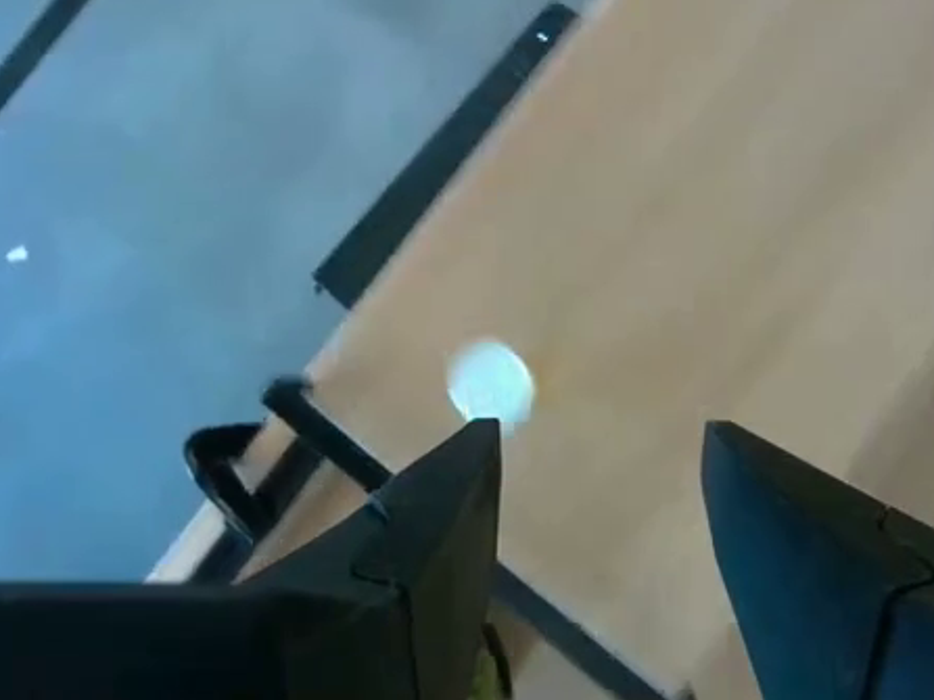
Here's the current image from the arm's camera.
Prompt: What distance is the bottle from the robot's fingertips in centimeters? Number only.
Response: 11.7

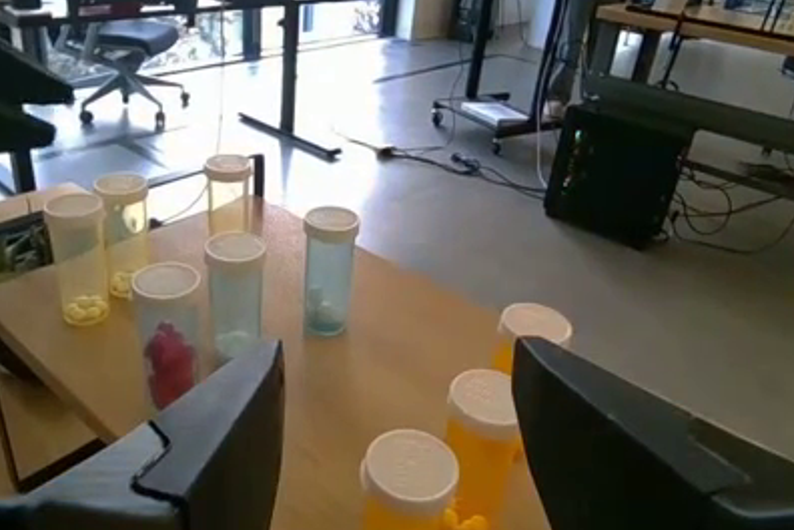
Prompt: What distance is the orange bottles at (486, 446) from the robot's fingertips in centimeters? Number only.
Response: 10.6

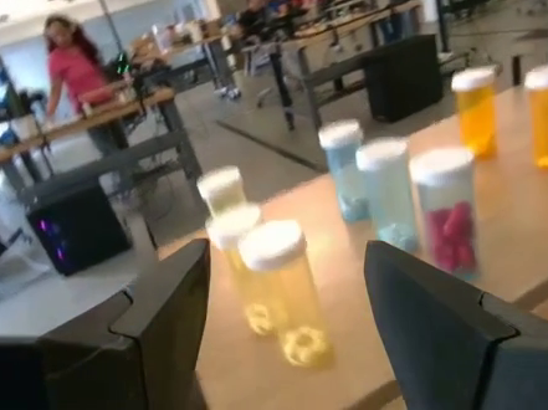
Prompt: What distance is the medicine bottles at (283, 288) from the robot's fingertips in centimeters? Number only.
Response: 5.9

